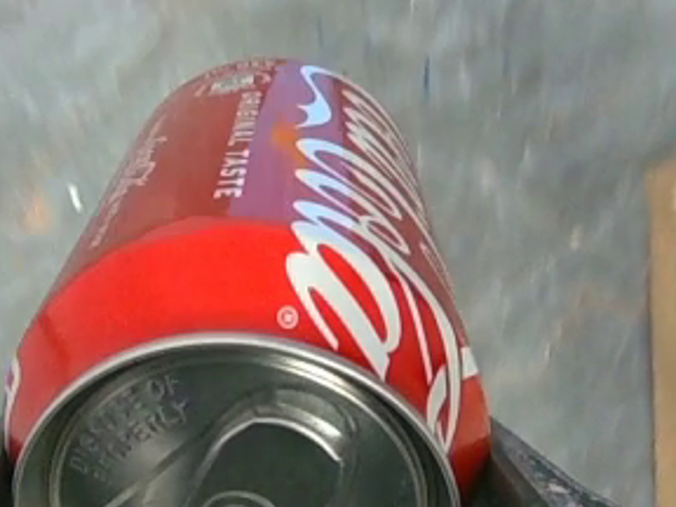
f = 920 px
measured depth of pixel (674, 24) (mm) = 378
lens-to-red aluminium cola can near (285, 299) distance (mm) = 103
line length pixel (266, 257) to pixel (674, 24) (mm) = 318
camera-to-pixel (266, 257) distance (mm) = 107
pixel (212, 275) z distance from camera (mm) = 105
